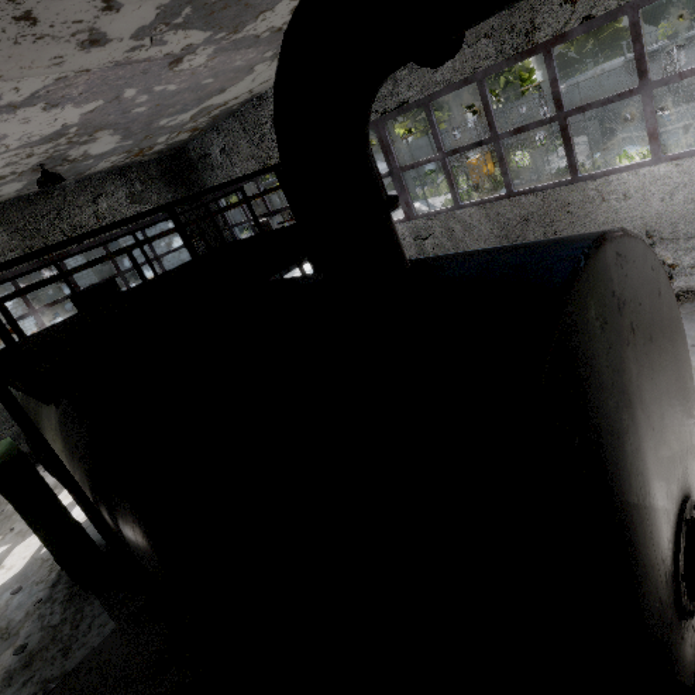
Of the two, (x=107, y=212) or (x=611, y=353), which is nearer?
(x=611, y=353)

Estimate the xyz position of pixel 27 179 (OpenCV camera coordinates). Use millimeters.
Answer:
(-7952, -4264, 11364)

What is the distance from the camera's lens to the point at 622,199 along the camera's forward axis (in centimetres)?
761

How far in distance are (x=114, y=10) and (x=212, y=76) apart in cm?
412

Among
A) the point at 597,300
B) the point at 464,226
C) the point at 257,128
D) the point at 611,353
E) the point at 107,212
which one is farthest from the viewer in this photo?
the point at 107,212

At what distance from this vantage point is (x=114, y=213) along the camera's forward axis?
14733 mm

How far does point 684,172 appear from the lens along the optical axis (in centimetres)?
682

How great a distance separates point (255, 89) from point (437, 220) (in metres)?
5.76

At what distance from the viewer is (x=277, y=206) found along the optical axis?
214ft

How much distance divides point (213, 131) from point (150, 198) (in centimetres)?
338

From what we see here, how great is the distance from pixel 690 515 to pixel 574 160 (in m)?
6.62

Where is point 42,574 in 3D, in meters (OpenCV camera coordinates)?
(-5.31, 3.91, 8.65)

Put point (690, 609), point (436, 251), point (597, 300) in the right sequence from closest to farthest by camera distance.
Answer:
point (597, 300), point (690, 609), point (436, 251)

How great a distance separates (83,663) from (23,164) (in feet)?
30.8

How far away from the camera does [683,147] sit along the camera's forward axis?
54.0 ft

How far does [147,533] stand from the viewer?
3895 millimetres

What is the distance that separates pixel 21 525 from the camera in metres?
10.7

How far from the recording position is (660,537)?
294cm

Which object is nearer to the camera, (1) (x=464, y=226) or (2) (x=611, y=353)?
(2) (x=611, y=353)

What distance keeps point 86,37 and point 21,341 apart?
12.2 ft

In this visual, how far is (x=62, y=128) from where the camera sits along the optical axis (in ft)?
27.4

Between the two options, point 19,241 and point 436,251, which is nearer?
point 436,251

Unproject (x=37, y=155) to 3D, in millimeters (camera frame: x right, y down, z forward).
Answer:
(-6494, -4095, 9515)
